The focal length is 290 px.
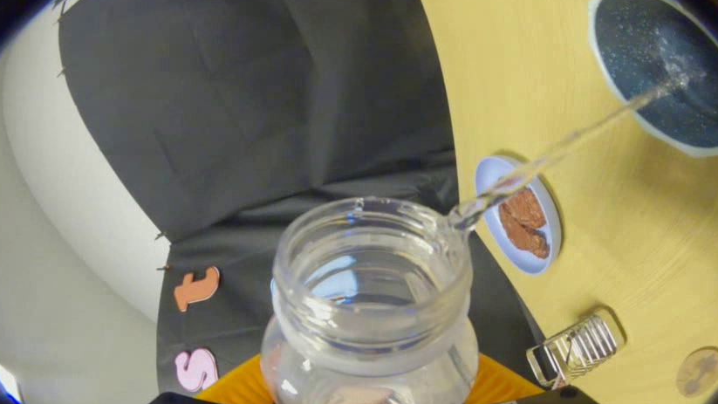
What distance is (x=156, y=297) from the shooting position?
6.503 ft

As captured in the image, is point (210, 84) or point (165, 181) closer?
point (210, 84)

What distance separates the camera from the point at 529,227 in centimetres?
34.2

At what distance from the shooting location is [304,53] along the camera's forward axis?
61.4cm

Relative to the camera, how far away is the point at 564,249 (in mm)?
309

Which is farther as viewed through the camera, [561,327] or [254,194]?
[254,194]

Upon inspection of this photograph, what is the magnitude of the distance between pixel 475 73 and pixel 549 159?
0.178 m

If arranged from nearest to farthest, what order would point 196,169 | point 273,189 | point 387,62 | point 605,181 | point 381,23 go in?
point 605,181
point 381,23
point 387,62
point 196,169
point 273,189

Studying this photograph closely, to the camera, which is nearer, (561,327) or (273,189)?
(561,327)

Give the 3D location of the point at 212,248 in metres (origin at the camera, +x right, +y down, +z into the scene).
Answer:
(-0.659, 0.221, 1.149)

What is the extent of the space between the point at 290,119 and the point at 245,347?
32.16 inches

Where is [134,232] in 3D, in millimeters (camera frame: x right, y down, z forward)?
(-1429, 172, 1399)

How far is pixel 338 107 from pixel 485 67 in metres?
0.527

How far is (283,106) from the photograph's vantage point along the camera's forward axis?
75.1 cm

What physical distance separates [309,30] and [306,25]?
0.053ft

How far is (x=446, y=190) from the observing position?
83.2cm

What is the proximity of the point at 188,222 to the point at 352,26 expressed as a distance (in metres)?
1.086

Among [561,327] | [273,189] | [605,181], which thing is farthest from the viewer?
[273,189]

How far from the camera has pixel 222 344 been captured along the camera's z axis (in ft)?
2.597

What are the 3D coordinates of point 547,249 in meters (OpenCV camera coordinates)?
(0.249, 0.066, 0.315)

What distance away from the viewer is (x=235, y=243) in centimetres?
109.7

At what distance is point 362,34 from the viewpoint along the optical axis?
586 millimetres

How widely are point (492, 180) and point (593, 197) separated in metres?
0.194
